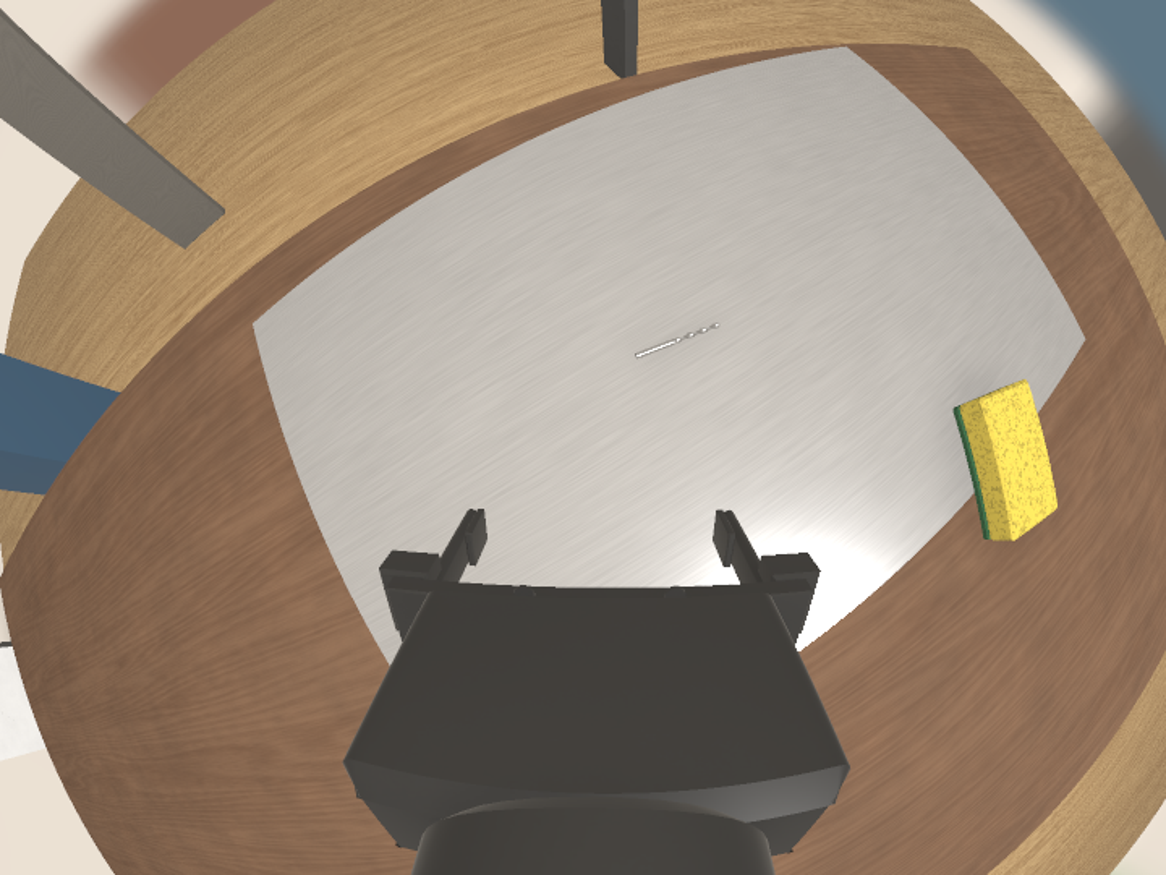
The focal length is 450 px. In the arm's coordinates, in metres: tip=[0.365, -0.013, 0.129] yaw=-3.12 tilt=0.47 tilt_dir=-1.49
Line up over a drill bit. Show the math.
Drill bit: at (674, 341)
Where the gripper would land: (604, 520)
Error right in the image ≈ 0.037 m
Error up in the image ≈ 0.093 m
Image right, in the arm's axes = (cos(yaw), sin(yaw)) = (cos(-3.12), sin(-3.12)) = (-1.000, -0.022)
Image up, in the arm's axes = (-sin(yaw), cos(yaw)) = (0.022, -1.000)
Move = error right × image right + error up × image up = 0.037 × (-1.000, -0.022) + 0.093 × (0.022, -1.000) = (-0.035, -0.094) m
Target = tip + move = (0.365, -0.013) + (-0.035, -0.094) = (0.330, -0.107) m
Distance to move = √((-0.035)² + (-0.094)²) = 0.100 m
Already lined up (within 0.02 m)? 0.100 ≥ 0.02, so no
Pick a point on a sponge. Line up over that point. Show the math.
Sponge: at (1006, 460)
Where the gripper would land: (604, 520)
Error right in the image ≈ 0.238 m
Error up in the image ≈ 0.024 m
Image right, in the arm's axes = (cos(yaw), sin(yaw)) = (cos(-3.12), sin(-3.12)) = (-1.000, -0.022)
Image up, in the arm's axes = (-sin(yaw), cos(yaw)) = (0.022, -1.000)
Move = error right × image right + error up × image up = 0.238 × (-1.000, -0.022) + 0.024 × (0.022, -1.000) = (-0.237, -0.029) m
Target = tip + move = (0.365, -0.013) + (-0.237, -0.029) = (0.128, -0.042) m
Distance to move = √((-0.237)² + (-0.029)²) = 0.239 m
Already lined up (within 0.02 m)? 0.239 ≥ 0.02, so no
